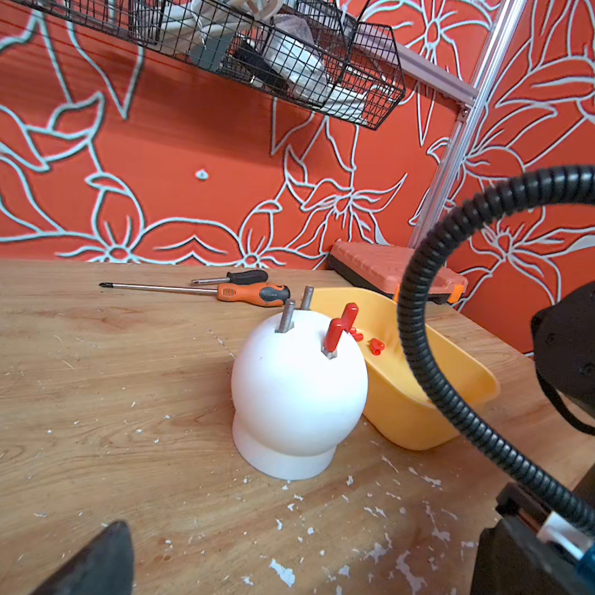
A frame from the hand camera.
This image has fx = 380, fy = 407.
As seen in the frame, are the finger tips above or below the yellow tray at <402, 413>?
In the frame, the finger tips are below the yellow tray at <402, 413>.
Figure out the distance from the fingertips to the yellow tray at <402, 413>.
About 284 mm straight-line.
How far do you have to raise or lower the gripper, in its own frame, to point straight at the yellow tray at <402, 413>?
The gripper should go 148 mm down.
